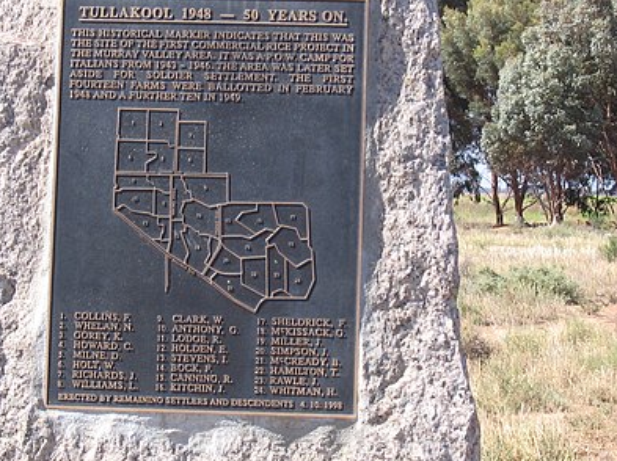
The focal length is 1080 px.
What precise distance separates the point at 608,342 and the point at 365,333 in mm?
6293

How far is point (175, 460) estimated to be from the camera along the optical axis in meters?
4.29

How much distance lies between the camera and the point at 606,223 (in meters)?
28.3

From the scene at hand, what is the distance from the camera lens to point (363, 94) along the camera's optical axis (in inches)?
174

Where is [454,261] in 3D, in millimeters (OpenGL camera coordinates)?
(584, -122, -4349)

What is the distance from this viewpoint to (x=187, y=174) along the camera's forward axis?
4.45m

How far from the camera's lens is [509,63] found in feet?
105

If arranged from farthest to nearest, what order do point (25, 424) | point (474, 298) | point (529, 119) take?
point (529, 119) > point (474, 298) > point (25, 424)

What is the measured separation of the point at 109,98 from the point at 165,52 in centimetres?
30

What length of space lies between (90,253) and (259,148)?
0.82 m

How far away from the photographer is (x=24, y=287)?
4350 mm

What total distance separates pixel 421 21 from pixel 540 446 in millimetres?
3560

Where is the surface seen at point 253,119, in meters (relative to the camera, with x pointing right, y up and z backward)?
(-0.23, 0.46, -4.46)

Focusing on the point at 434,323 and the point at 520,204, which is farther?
the point at 520,204

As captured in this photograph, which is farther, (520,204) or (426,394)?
(520,204)

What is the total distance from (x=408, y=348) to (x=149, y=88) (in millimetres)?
1515

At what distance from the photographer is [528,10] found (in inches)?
1420

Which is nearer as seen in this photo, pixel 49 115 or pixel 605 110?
pixel 49 115

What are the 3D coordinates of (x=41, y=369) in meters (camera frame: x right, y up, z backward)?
(-1.08, -0.56, -4.32)

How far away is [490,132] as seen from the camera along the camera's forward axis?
32.7m

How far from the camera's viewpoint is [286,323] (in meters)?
4.43

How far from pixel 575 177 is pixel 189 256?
32364 millimetres

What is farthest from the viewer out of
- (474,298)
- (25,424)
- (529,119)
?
(529,119)
